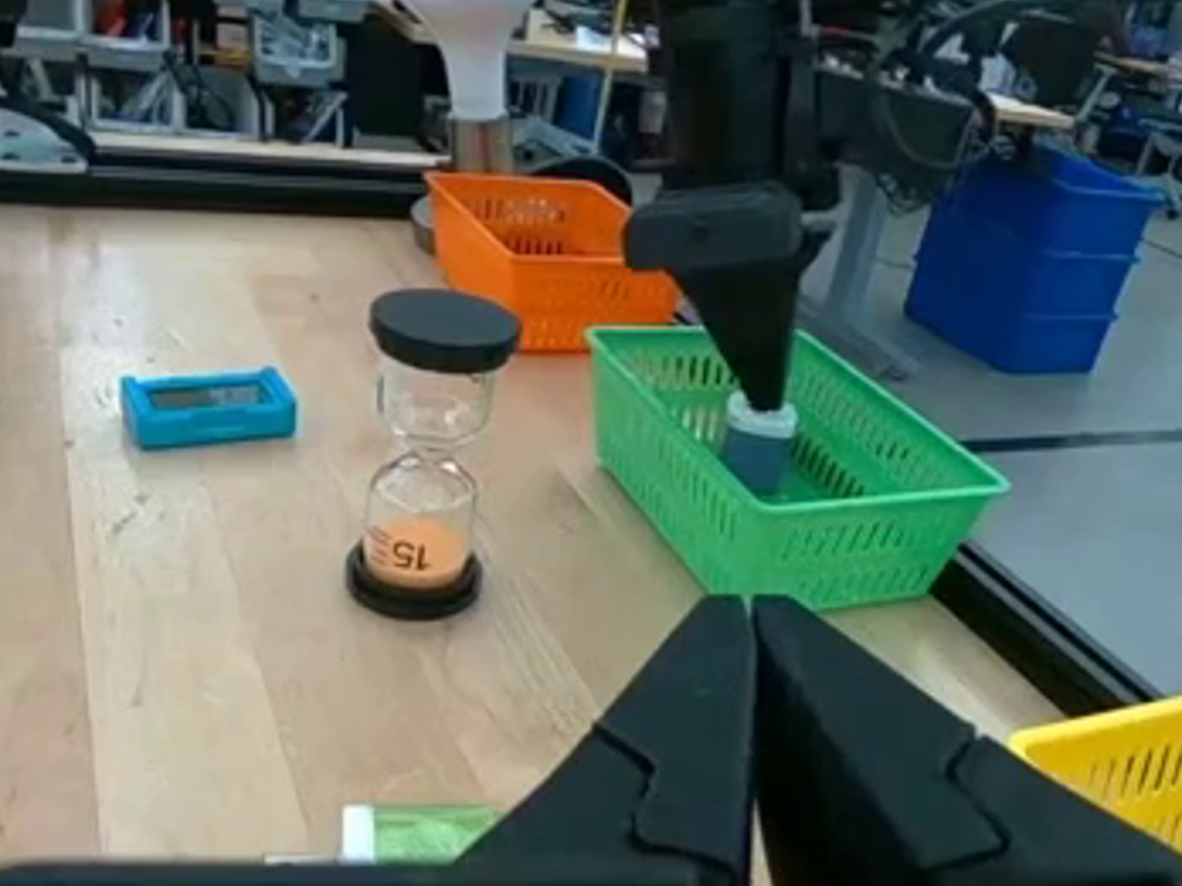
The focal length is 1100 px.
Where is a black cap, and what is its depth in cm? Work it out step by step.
Position in the image: (446, 330)
Edge pixels: (375, 330), (517, 330)
Apparent size = 517 − 375 = 142 px
Physical size ≈ 4.4 cm
Distance from the camera = focal length × physical size ÷ apparent size = 1100 × 4.4 ÷ 142 = 34.1 cm
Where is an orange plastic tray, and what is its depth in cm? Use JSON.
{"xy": [531, 263], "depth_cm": 56.9}
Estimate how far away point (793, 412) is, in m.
0.495
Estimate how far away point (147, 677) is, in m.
0.327
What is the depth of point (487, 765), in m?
0.321
